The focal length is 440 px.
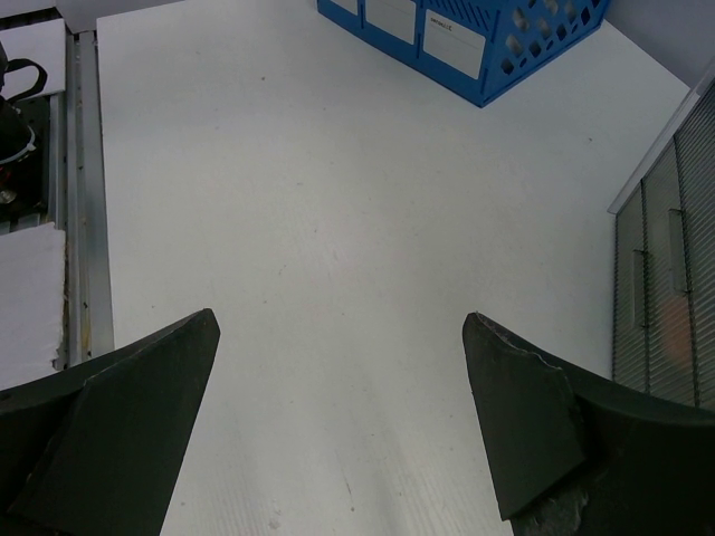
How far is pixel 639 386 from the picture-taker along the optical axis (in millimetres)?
297

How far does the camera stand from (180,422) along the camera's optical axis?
12.1 centimetres

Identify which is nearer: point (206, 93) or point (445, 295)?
point (445, 295)

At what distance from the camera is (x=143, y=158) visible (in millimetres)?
501

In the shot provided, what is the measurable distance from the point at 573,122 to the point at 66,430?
1.864ft

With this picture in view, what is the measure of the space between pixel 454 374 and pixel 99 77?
60.3cm

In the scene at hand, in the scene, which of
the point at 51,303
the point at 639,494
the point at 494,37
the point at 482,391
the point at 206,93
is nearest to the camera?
the point at 639,494

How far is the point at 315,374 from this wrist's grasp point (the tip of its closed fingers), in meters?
0.220

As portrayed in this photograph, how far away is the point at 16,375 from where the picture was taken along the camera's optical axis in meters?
0.362

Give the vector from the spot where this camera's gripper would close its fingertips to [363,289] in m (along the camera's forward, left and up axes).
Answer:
(0.249, -0.012, 0.003)

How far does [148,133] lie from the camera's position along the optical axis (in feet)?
1.718

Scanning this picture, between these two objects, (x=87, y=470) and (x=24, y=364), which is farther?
(x=24, y=364)

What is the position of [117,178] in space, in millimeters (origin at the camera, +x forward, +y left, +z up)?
(485, 268, 108)

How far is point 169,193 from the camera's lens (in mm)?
469

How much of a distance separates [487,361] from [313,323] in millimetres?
269

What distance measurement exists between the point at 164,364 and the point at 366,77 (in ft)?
1.764

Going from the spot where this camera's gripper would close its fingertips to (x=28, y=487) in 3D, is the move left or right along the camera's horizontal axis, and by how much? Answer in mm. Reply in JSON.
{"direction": "left", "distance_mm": 44}

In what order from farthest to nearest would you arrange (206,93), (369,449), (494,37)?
(206,93) → (494,37) → (369,449)

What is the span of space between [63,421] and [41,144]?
571 mm

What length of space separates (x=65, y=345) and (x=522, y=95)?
1.846ft

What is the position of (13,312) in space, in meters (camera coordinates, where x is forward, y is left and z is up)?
(0.395, 0.314, -0.034)

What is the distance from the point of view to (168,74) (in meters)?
0.587

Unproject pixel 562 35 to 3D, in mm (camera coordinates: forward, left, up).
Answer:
(548, -259, 304)

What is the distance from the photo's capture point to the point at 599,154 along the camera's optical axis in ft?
1.571

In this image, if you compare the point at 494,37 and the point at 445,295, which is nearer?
the point at 445,295

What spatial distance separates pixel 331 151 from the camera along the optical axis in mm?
496

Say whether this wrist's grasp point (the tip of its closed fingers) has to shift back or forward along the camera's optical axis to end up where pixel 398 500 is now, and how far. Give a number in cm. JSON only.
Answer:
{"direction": "forward", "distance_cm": 15.7}
